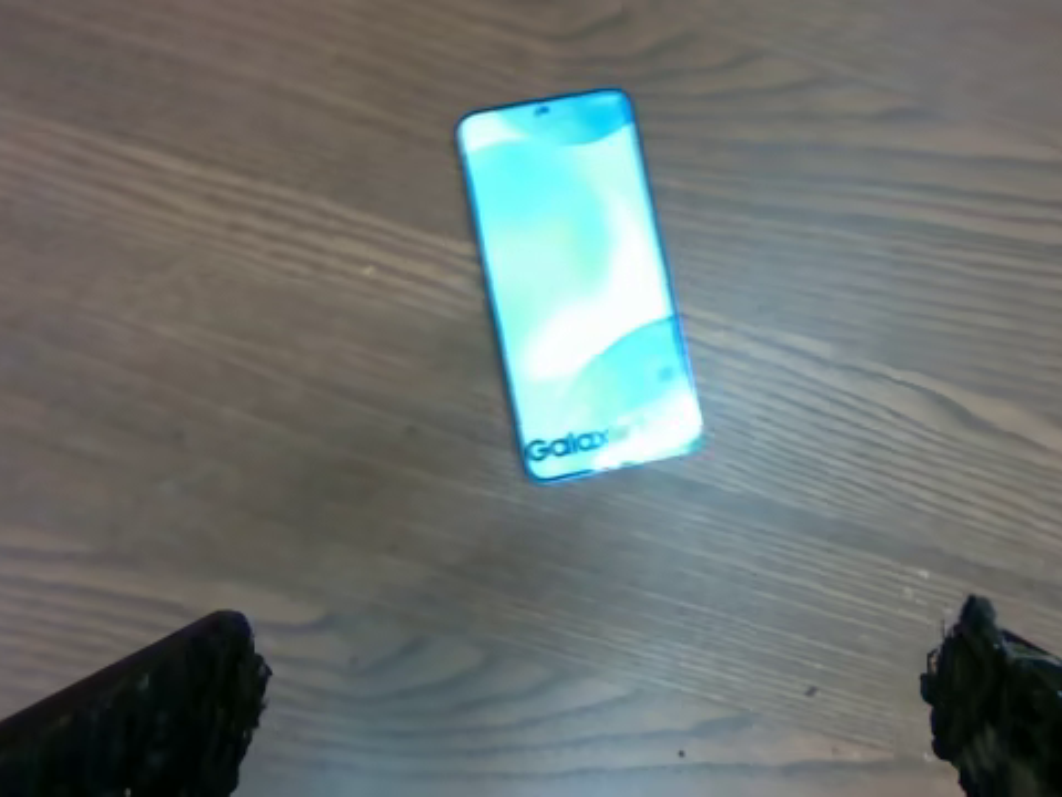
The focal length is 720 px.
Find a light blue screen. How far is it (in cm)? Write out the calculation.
Pixel: (576, 291)
Endpoints: (539, 100), (617, 468)
Apparent size = sqrt((617 - 539)^2 + (468 - 100)^2) = 376 px
Actual size ≈ 15.6 cm
Depth = focal length * actual size / apparent size = 720 * 15.6 / 376 = 29.9 cm
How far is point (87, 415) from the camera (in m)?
0.288
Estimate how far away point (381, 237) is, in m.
0.300
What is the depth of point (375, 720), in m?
0.292
